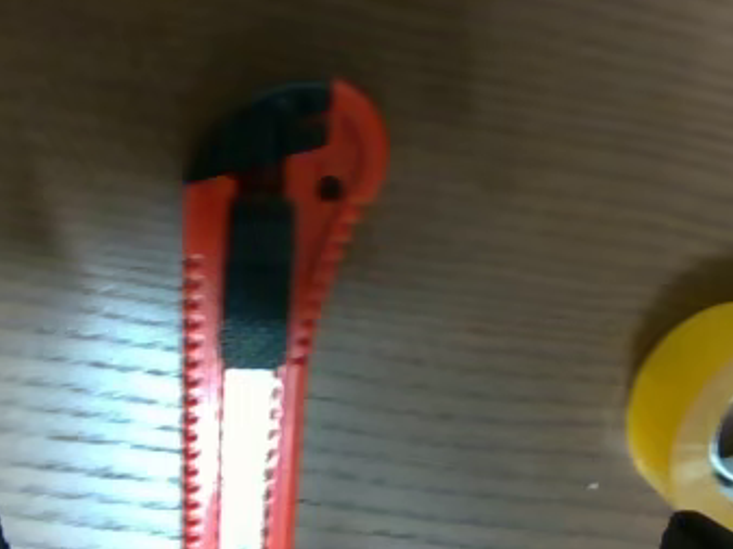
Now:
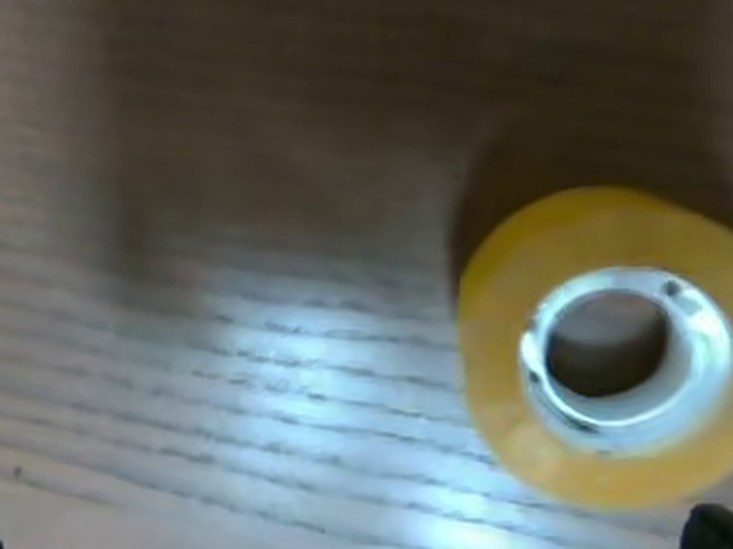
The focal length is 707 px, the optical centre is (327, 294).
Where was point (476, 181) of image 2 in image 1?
[657, 300]
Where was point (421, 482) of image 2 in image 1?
[587, 535]
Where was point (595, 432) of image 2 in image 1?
out of view
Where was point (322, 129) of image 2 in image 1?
[549, 261]
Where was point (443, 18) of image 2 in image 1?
[649, 178]
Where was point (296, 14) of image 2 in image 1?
[541, 171]
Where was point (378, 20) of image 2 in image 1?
[602, 178]
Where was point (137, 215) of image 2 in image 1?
[386, 334]
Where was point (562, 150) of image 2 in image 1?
[719, 276]
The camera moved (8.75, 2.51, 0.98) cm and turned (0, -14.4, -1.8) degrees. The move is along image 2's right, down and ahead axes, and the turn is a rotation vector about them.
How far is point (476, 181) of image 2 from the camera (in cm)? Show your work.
Same point in image 1: (657, 300)
Lens distortion: small
Corrected for the turn = (657, 300) rotated by (0, 14.4, 1.8) degrees = (908, 316)
Shift in x = 908 - 476 = 432 px
Pixels from centre = 908 - 327 = 581 px
Depth = (focal length · move right - pixels from centre · move ahead) / shift = (707 · 8.75 - 581 · 0.98) / 432 = (6186.25 - 569.38) / 432 = 5616.87 / 432 = 13.0 cm
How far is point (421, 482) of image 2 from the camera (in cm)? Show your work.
Same point in image 1: (587, 535)
Lens distortion: small
Corrected for the turn = (587, 535) rotated by (0, 14.4, 1.8) degrees = (805, 581)
Shift in x = 805 - 421 = 384 px
Pixels from centre = 805 - 327 = 478 px
Depth = (focal length · move right - pixels from centre · move ahead) / shift = (707 · 8.75 - 478 · 0.98) / 384 = (6186.25 - 468.44) / 384 = 5717.81 / 384 = 14.9 cm
